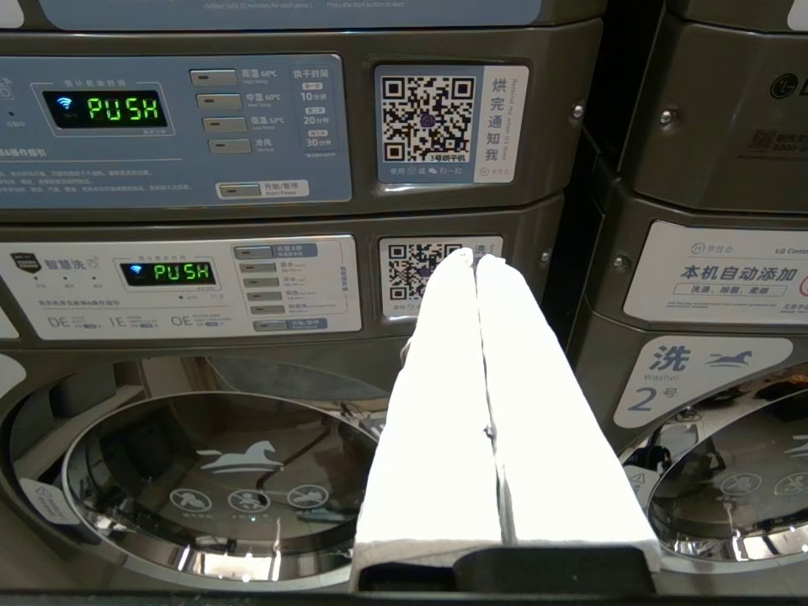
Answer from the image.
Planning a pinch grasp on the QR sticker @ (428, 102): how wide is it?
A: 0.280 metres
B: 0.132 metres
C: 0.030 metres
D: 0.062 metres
D
